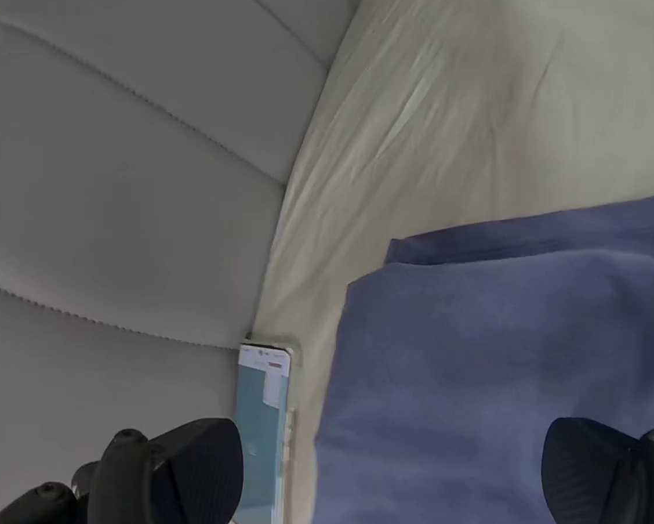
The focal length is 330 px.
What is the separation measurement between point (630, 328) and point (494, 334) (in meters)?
0.066

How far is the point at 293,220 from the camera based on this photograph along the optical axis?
0.310 metres

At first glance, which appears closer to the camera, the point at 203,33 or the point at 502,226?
the point at 502,226

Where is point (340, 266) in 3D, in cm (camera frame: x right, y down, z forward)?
(1.0, 0.3, 24.7)

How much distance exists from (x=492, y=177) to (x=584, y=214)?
64 millimetres

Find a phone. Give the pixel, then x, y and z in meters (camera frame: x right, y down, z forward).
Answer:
(262,445), at (-0.057, 0.145, 0.237)

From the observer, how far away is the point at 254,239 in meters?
0.308

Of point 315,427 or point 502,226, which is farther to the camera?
point 315,427

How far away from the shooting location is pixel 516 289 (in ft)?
0.454

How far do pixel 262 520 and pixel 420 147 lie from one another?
0.323m

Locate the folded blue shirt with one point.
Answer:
[484, 399]

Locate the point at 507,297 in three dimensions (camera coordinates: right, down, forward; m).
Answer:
(0.085, 0.017, 0.140)

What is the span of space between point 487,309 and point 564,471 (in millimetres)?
89

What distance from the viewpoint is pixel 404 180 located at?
233 millimetres

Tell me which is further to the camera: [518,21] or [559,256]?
[518,21]

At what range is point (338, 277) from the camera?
0.807ft

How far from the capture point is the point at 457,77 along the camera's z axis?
0.232 metres

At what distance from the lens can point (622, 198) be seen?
0.408 ft

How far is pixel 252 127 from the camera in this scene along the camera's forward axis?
0.994 feet
